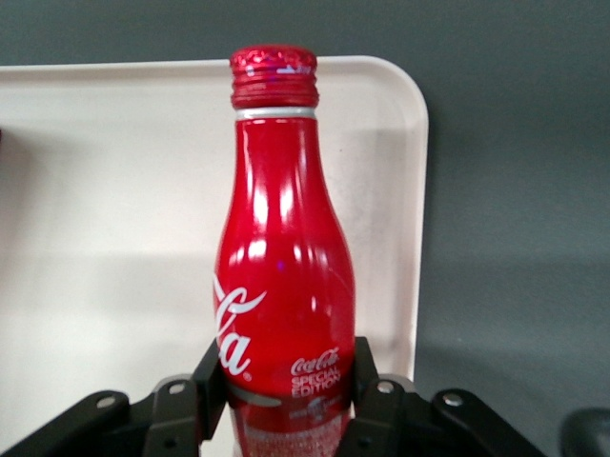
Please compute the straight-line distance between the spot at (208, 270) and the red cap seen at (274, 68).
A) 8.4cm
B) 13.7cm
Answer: B
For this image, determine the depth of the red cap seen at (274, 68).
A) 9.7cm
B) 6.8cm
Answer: A
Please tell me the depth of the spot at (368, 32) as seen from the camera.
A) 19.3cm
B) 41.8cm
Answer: A
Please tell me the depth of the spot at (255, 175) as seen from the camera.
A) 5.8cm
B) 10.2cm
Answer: B
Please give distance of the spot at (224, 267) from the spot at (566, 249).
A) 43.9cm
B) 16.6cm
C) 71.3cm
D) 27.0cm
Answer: B
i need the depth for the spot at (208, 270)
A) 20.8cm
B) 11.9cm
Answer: A
